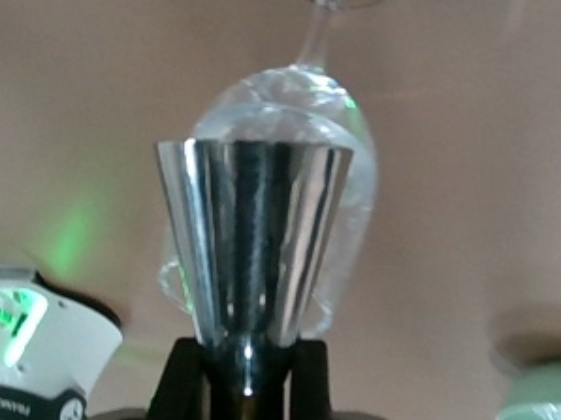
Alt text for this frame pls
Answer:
A gripper holding a shiny metal cup in front of a clear stemmed glass.
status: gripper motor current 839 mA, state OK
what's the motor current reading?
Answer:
The gripper motor current is 839 mA.
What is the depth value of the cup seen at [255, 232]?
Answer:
Looks like 13.7 cm.
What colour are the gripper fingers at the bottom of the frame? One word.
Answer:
Black
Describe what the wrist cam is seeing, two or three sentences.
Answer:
A shiny metal cup, like a jigger, is held between two dark gripper fingers, with a clear wine glass lying behind it on a plain brownish surface. Part of a white device with green light on it shows at the lower left, and a pale green object is cut off at the lower right. There's also a faint green glow on the surface at the left.
